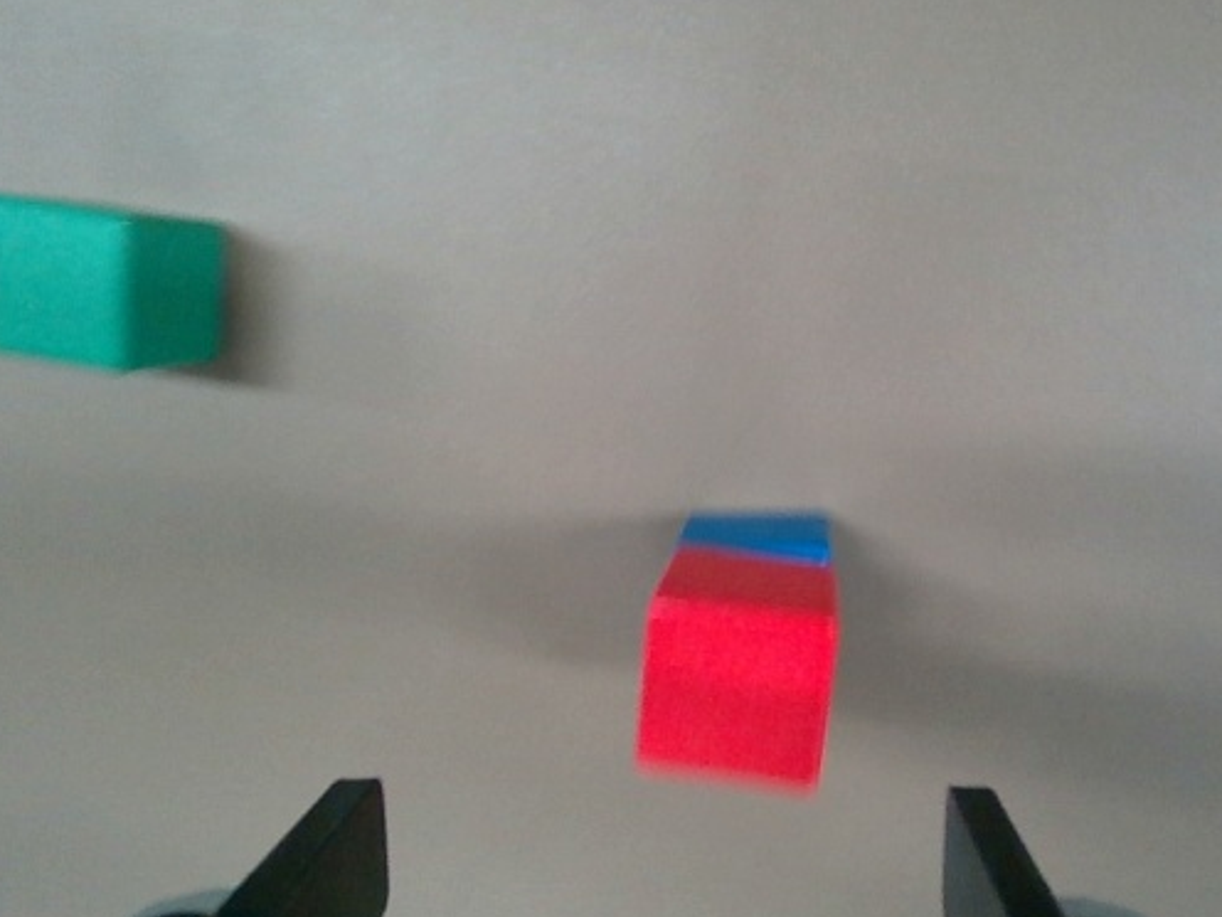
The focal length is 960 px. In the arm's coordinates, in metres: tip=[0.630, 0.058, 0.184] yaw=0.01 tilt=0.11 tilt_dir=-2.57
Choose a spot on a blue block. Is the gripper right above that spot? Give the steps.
Blue block: at (760, 533)
Going straight down, the gripper lands at: (723, 630)
Gap right in the image: about 0.006 m
Gap up in the image: about 0.008 m
Image right, in the arm's axes = (cos(yaw), sin(yaw)) = (cos(0.01), sin(0.01)) = (1.000, 0.010)
Image up, in the arm's axes = (-sin(yaw), cos(yaw)) = (-0.010, 1.000)
Move = gap right * image right + gap up * image up = 0.006 * (1.000, 0.010) + 0.008 * (-0.010, 1.000) = (0.006, 0.008) m
Goal = tip + move = (0.630, 0.058) + (0.006, 0.008) = (0.636, 0.066) m
Length of the move = sqrt(0.006^2 + 0.008^2) = 0.010 m
Lined up (within 0.02 m)? 0.010 < 0.02, so yes
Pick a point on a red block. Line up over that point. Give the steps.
Red block: at (737, 681)
Going straight down, the gripper lands at: (723, 630)
Gap right in the image: about 0.004 m
Gap up in the image: about -0.014 m
Image right, in the arm's axes = (cos(yaw), sin(yaw)) = (cos(0.01), sin(0.01)) = (1.000, 0.010)
Image up, in the arm's axes = (-sin(yaw), cos(yaw)) = (-0.010, 1.000)
Move = gap right * image right + gap up * image up = 0.004 * (1.000, 0.010) + (-0.014) * (-0.010, 1.000) = (0.004, -0.014) m
Goal = tip + move = (0.630, 0.058) + (0.004, -0.014) = (0.634, 0.044) m
Length of the move = sqrt(0.004^2 + (-0.014)^2) = 0.015 m
Lined up to begin with (within 0.02 m)? 0.015 < 0.02, so yes
